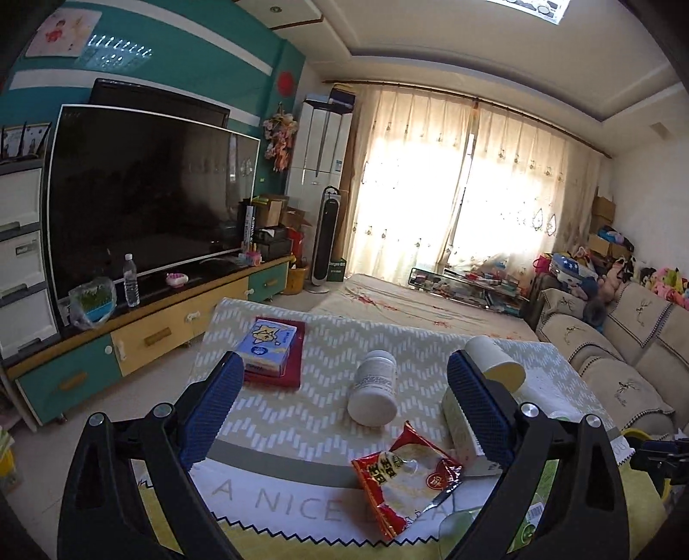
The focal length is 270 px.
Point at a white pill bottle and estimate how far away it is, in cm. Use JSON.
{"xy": [373, 388], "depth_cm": 22.6}
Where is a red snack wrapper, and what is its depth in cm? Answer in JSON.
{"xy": [405, 474], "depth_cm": 16.9}
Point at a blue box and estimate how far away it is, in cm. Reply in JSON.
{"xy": [268, 347], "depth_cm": 27.8}
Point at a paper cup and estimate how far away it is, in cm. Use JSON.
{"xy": [495, 364], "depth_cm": 26.3}
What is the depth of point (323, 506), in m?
0.14
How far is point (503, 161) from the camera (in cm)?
216.4
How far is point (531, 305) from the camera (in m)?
2.12
